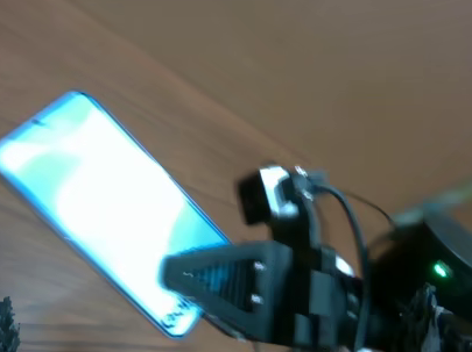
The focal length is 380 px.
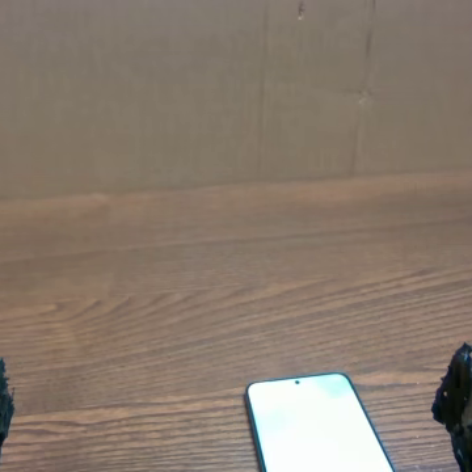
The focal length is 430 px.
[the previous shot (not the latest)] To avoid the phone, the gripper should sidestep right.
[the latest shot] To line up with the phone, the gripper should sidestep right.
